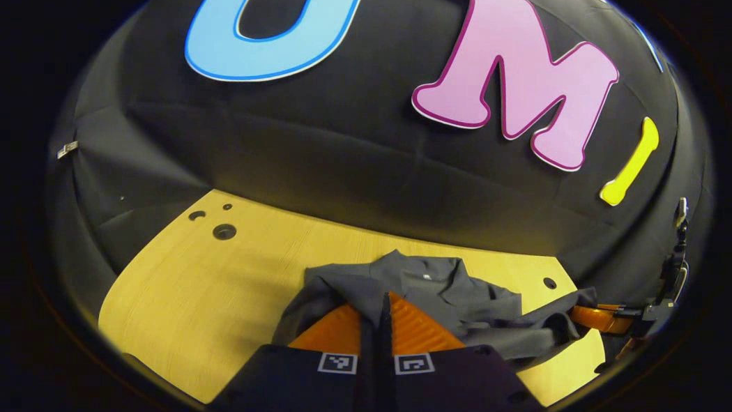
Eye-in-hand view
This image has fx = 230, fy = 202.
**Distance of the grey collared garment at (447, 293) relative to pixel (556, 141)? Round it.**
15 inches.

**Distance of the wooden table at (212, 288) relative to pixel (211, 234)? Round it.**
6 inches.

**Distance of pixel (395, 351) relative to pixel (208, 156)? Round it.**
20 inches.

**Distance of pixel (315, 335) relative to pixel (438, 290)? Round it.**
14 inches.

**Depth order question: does the grey collared garment at (447, 293) come after the wooden table at (212, 288) going away from the camera? Write 1 for yes and 0 for no.**
1

